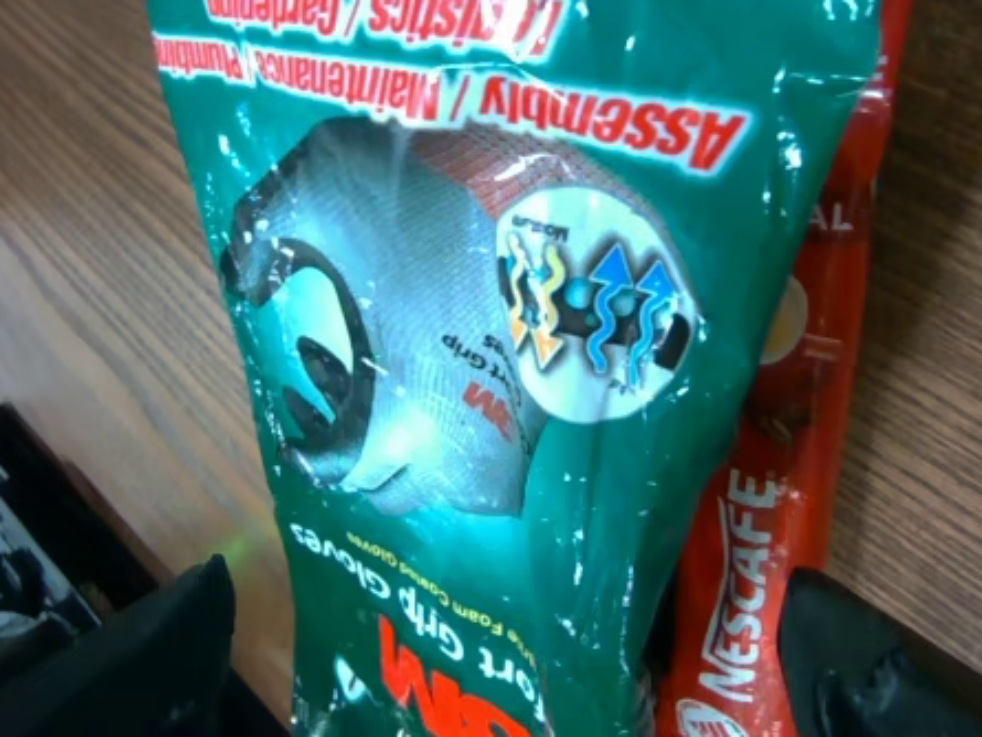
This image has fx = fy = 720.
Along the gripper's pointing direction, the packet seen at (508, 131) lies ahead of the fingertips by 2 centimetres.
